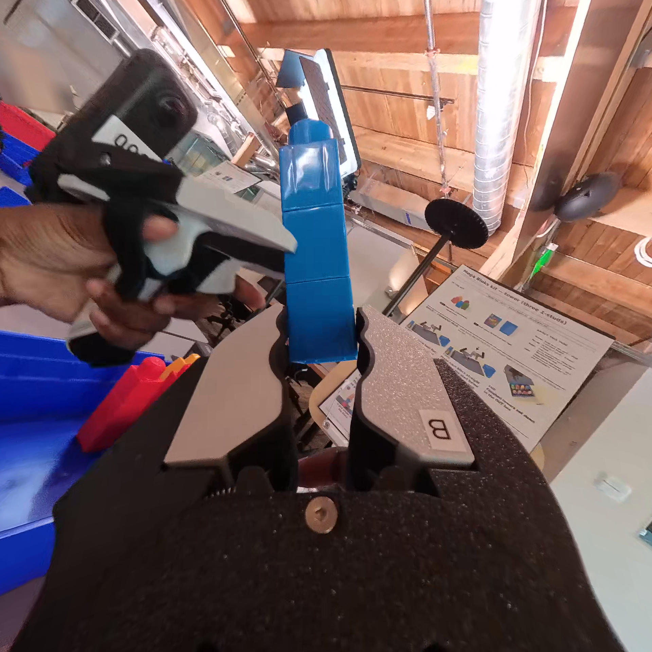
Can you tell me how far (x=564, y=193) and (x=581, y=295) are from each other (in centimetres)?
242.5

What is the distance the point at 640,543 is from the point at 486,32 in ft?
16.24

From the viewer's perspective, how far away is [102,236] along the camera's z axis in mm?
142

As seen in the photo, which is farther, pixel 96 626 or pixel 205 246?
pixel 205 246

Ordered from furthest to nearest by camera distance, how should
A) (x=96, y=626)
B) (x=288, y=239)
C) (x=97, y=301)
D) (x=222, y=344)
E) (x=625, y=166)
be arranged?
(x=625, y=166) > (x=97, y=301) > (x=288, y=239) > (x=222, y=344) > (x=96, y=626)

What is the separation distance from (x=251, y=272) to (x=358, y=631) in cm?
224.6

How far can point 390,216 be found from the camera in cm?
391.7

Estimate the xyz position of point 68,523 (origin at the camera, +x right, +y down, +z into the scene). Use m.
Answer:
(-0.048, 0.037, 0.052)

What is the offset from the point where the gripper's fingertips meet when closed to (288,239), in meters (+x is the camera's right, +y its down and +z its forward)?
(-0.016, -0.031, -0.018)

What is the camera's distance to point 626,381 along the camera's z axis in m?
3.63

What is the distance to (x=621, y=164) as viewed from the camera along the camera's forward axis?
225.8 cm

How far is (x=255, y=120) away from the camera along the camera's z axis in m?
4.42

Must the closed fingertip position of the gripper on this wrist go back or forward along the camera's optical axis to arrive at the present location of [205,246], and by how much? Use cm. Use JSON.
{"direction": "forward", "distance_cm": 2.3}

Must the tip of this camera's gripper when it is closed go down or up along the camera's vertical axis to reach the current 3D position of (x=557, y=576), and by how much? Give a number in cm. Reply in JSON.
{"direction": "down", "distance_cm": 5.1}

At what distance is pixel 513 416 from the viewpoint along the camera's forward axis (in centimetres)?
42.6

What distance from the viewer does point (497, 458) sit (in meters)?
0.06

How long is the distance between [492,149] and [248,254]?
8.124 ft

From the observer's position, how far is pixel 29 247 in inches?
5.54

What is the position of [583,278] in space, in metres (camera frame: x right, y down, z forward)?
(3.153, -0.584, 3.349)

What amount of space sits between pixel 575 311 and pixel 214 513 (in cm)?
579.1

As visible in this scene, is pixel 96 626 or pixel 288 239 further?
pixel 288 239

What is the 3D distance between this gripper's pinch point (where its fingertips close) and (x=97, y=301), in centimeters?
12.9

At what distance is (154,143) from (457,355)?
0.51 metres

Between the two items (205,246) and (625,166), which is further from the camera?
(625,166)

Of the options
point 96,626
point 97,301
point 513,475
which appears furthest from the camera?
point 97,301

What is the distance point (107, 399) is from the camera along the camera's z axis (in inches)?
13.23

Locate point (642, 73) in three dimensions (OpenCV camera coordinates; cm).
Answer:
(203.0, -162.0, 175.5)
